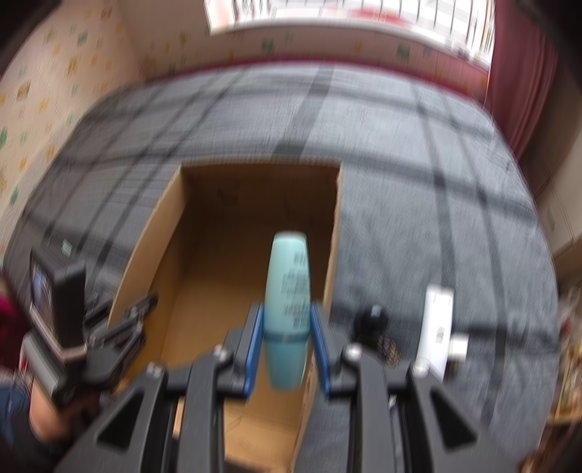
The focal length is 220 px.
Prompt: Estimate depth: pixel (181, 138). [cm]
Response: 50.0 cm

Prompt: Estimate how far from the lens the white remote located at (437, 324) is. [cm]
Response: 23.4 cm

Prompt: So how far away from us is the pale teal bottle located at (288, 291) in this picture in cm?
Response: 11.4 cm

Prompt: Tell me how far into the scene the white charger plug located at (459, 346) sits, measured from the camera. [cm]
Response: 20.8 cm

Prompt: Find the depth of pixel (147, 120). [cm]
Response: 59.4 cm

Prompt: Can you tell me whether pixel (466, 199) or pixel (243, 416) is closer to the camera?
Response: Pixel (243, 416)

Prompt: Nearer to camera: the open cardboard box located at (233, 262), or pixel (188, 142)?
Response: The open cardboard box located at (233, 262)

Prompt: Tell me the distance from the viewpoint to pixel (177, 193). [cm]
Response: 27.0 cm

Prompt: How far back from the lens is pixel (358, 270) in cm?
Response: 29.2 cm

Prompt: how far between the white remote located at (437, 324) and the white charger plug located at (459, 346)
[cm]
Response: 4.8 cm

